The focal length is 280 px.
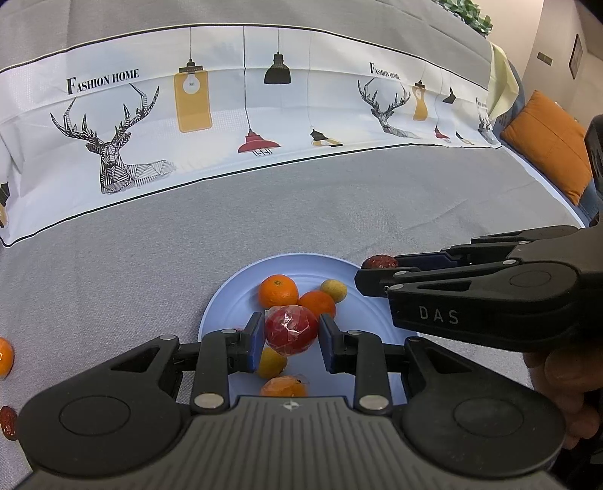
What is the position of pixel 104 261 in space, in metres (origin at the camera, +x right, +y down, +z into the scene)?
(-0.209, 0.008, 0.260)

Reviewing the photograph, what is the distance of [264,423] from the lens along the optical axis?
0.054 meters

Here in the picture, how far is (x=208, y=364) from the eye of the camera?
0.078 metres

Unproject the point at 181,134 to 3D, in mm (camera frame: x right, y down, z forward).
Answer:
(-188, -198, 413)

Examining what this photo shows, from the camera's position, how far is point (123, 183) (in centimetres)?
35.0

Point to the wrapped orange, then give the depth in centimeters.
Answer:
[283,386], 18.4 centimeters

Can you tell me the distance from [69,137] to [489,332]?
0.517m

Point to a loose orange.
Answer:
(5, 356)

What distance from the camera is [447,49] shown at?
1.968 ft

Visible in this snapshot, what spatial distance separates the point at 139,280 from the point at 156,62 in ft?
1.158

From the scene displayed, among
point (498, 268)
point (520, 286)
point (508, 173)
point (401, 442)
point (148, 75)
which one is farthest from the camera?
point (508, 173)

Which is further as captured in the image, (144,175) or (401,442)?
(144,175)

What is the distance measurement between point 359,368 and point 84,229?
1.168 feet

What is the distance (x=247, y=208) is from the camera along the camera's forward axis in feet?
1.160

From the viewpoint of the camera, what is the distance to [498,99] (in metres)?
0.870

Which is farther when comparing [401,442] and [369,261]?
[369,261]

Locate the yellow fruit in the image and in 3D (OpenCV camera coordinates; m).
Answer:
(272,363), at (-0.017, 0.085, 0.208)

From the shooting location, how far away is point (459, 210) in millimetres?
439

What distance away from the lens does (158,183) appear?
36.2cm

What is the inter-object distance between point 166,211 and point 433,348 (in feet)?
1.088
